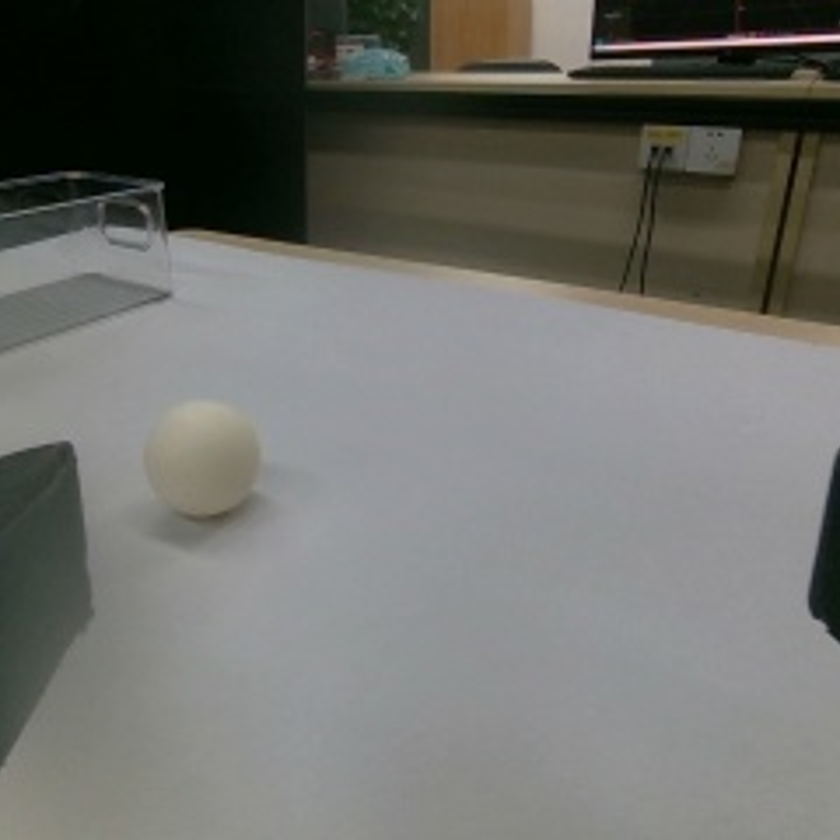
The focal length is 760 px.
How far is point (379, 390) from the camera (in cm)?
36.2
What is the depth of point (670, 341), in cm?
40.9
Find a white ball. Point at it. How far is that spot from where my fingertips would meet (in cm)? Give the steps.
Where the fingertips would meet: at (437, 464), depth ≈ 11.2 cm
White ball: at (204, 442), depth ≈ 24.9 cm
Ahead = object depth - fingertip depth = 24.9 - 11.2 = 13.7 cm
Right of the fingertips ≈ -6.5 cm
Down from the fingertips ≈ 0.1 cm
Total distance = √(ahead² + right² + down²) = √(13.7² + (-6.5)² + 0.1²) = 15.2 cm
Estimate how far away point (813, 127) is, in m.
1.284
